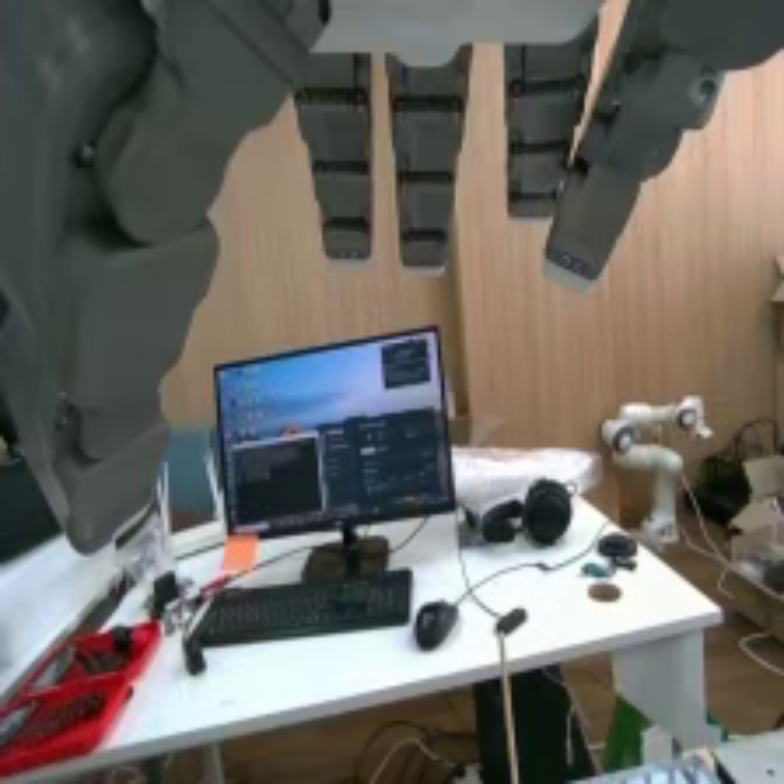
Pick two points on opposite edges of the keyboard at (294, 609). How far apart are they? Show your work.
Physical span: about 43.1 cm
Endpoints: (202, 620), (411, 597)
Apparent span = sqrt((411 - 202)^2 + (620 - 597)^2) = 210 px
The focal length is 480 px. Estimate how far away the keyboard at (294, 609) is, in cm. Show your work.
Distance = focal length * physical span / apparent span = 480 * 43.1 / 210 = 98.5 cm
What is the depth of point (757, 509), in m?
2.228
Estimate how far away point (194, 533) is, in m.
1.436
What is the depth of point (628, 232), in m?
2.741
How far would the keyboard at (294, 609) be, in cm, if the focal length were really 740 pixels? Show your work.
Distance = focal length * physical span / apparent span = 740 * 43.1 / 210 = 151.9 cm
